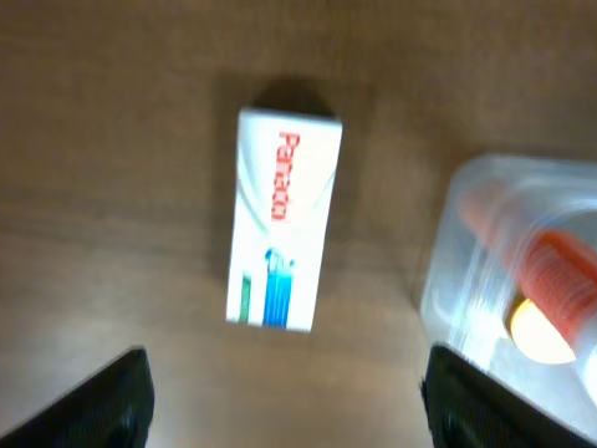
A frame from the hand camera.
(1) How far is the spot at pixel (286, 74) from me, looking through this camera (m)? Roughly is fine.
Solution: Roughly 0.21 m
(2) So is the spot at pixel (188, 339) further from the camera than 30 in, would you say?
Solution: No
